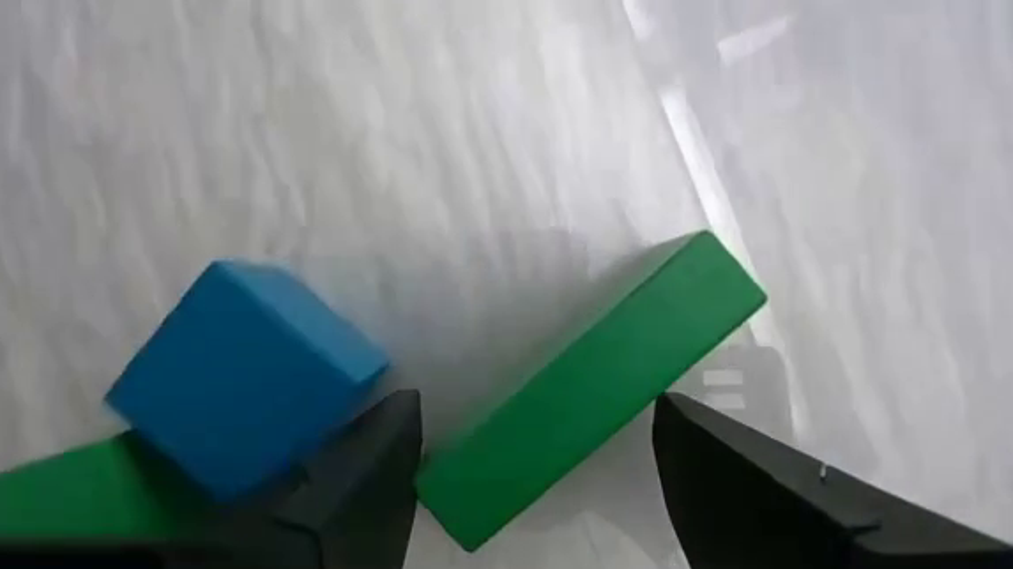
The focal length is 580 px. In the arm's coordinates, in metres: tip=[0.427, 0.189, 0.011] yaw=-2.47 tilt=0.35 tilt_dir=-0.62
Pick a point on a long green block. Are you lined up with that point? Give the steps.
Long green block: pixel (594, 382)
Spot straight below the gripper: (543, 418)
Error right in the picture ≈ 0.008 m
Error up in the picture ≈ 0.009 m
Picture right, in the arm's axes = (cos(yaw), sin(yaw)) = (cos(-2.47), sin(-2.47)) = (-0.783, -0.622)
Picture up, in the arm's axes = (-sin(yaw), cos(yaw)) = (0.622, -0.783)
Move = error right × picture right + error up × picture up = 0.008 × (-0.783, -0.622) + 0.009 × (0.622, -0.783) = (-0.001, -0.012) m
Target = tip + move = (0.427, 0.189) + (-0.001, -0.012) = (0.426, 0.177) m
Distance to move = √((-0.001)² + (-0.012)²) = 0.012 m
Lined up (within 0.02 m)? 0.012 < 0.02, so yes
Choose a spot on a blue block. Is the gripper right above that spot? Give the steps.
Blue block: pixel (241, 370)
Spot straight below the gripper: (543, 418)
Error right in the picture ≈ -0.047 m
Error up in the picture ≈ 0.010 m
Picture right, in the arm's axes = (cos(yaw), sin(yaw)) = (cos(-2.47), sin(-2.47)) = (-0.783, -0.622)
Picture up, in the arm's axes = (-sin(yaw), cos(yaw)) = (0.622, -0.783)
Move = error right × picture right + error up × picture up = -0.047 × (-0.783, -0.622) + 0.010 × (0.622, -0.783) = (0.043, 0.021) m
Target = tip + move = (0.427, 0.189) + (0.043, 0.021) = (0.470, 0.210) m
Distance to move = √(0.043² + 0.021²) = 0.048 m
Lined up (within 0.02 m)? 0.048 ≥ 0.02, so no
